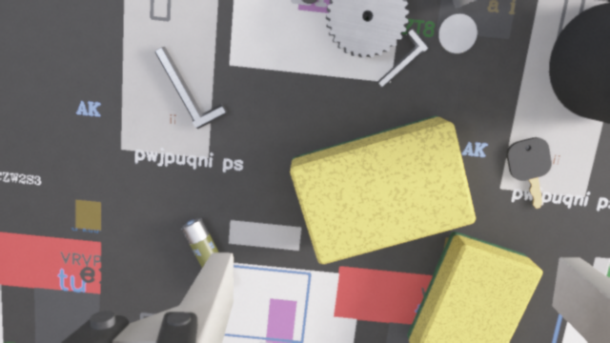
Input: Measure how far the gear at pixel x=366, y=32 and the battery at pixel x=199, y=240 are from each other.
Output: 16.7 centimeters
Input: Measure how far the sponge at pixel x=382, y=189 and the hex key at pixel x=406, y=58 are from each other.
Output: 8.3 centimeters
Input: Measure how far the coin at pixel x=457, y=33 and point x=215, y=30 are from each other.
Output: 14.9 centimeters
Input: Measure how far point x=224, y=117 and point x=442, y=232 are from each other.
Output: 16.5 centimeters
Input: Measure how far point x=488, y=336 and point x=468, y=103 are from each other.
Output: 15.3 centimeters
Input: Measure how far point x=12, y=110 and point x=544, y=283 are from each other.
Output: 37.5 centimeters
